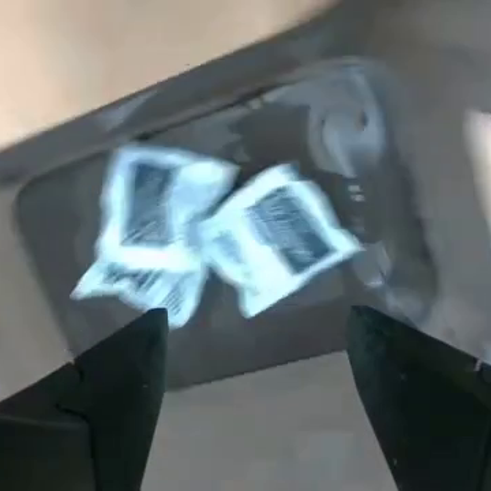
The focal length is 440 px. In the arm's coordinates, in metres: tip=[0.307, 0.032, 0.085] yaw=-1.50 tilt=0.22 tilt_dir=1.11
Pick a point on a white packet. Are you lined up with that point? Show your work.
White packet: at (273, 237)
Where the gripper would land: (275, 249)
Gap right in the image ≈ -0.002 m
Gap up in the image ≈ 0.005 m
Image right, in the arm's axes = (cos(yaw), sin(yaw)) = (cos(-1.50), sin(-1.50)) = (0.071, -0.997)
Image up, in the arm's axes = (-sin(yaw), cos(yaw)) = (0.997, 0.071)
Move = gap right × image right + gap up × image up = -0.002 × (0.071, -0.997) + 0.005 × (0.997, 0.071) = (0.005, 0.002) m
Goal = tip + move = (0.307, 0.032) + (0.005, 0.002) = (0.312, 0.034) m
Distance to move = √(0.005² + 0.002²) = 0.005 m
Lined up (within 0.02 m)? 0.005 < 0.02, so yes
